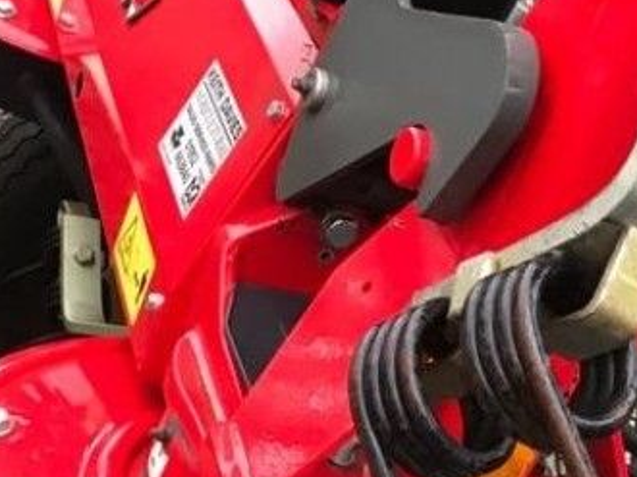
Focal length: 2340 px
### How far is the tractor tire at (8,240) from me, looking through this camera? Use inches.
98.3 in

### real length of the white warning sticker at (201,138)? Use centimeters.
12.6 cm

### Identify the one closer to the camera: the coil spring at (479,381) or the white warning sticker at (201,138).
the coil spring

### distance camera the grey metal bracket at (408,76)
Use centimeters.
162.6 cm

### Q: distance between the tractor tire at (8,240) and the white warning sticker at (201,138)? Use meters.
0.577 m

